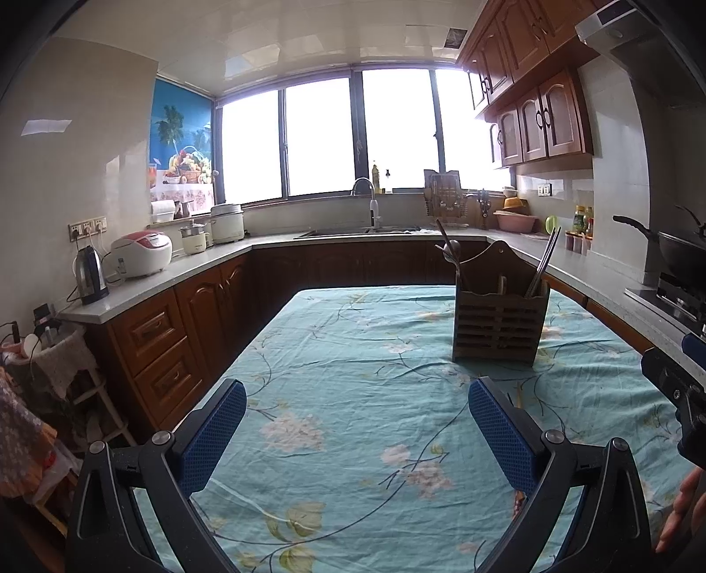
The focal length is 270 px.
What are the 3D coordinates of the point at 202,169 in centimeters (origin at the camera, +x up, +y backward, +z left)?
(96.3, -173.0, 111.9)

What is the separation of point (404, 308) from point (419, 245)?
815mm

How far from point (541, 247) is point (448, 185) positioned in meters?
0.870

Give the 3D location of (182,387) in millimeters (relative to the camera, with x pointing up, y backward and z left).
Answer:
(-336, -920, 661)

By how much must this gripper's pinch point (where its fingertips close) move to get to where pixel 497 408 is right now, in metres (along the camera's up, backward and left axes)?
(-0.001, 0.049, -0.048)

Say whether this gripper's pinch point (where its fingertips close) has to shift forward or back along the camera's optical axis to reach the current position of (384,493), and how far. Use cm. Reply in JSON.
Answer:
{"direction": "forward", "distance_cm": 7.2}

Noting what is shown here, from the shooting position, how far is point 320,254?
1.492 m

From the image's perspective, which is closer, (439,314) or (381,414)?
(381,414)

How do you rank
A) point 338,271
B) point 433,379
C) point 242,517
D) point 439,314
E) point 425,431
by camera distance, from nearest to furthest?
point 242,517 < point 425,431 < point 433,379 < point 439,314 < point 338,271

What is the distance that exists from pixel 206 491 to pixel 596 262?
4.235 feet

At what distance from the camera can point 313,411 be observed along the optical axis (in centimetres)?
31.6

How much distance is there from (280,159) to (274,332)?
1971 mm

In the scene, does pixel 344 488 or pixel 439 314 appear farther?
pixel 439 314

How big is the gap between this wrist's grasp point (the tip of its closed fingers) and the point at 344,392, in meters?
0.233

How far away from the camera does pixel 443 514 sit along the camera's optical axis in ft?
0.569

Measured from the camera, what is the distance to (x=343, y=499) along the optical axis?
0.650ft

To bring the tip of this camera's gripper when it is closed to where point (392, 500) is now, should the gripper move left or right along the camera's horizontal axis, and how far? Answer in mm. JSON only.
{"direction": "right", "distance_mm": 32}

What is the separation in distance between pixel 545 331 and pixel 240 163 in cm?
246.8

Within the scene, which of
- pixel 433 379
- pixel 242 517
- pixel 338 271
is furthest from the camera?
pixel 338 271

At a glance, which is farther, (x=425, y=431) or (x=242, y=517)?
(x=425, y=431)

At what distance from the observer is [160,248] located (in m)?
1.039

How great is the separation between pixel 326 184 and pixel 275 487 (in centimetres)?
212.7

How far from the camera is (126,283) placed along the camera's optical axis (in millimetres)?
935

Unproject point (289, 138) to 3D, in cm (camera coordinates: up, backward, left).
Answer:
(130.5, -198.7, 52.3)

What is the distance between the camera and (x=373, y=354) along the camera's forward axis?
43.7 centimetres

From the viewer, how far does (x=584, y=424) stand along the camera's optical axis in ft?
0.735

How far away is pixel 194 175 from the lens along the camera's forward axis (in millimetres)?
1642
